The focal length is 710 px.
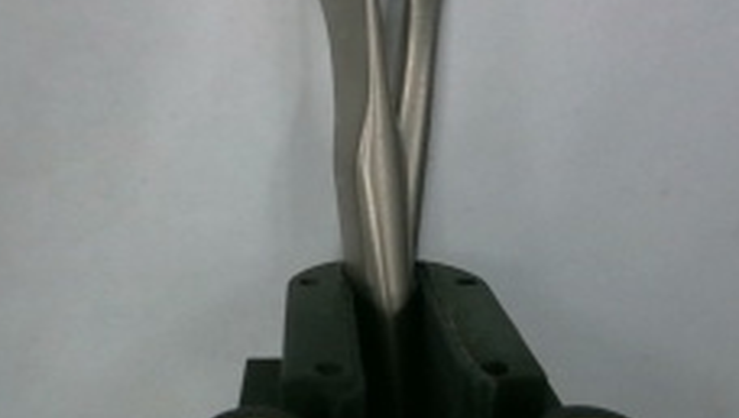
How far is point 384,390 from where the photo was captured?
91 millimetres

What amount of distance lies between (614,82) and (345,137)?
0.043 metres

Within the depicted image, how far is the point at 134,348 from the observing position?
0.109 metres

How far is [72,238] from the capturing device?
108mm

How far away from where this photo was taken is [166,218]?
109mm

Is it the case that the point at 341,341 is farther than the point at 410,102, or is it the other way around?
the point at 410,102

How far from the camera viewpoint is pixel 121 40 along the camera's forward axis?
0.108m

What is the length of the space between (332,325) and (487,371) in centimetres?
1.9

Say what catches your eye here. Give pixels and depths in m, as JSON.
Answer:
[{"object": "knife", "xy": [351, 63], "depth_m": 0.106}]

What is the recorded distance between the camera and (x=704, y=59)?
0.114m

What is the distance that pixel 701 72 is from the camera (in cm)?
11.4

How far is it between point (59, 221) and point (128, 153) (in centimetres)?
1.5

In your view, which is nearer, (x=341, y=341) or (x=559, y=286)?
(x=341, y=341)

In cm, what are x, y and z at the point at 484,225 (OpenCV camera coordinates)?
(1.8, 0.3, 11.2)

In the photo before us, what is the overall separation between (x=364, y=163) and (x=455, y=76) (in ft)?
0.083

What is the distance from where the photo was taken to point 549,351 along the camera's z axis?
113mm

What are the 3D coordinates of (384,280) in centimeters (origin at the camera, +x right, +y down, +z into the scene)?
(0.2, 0.9, 9.2)
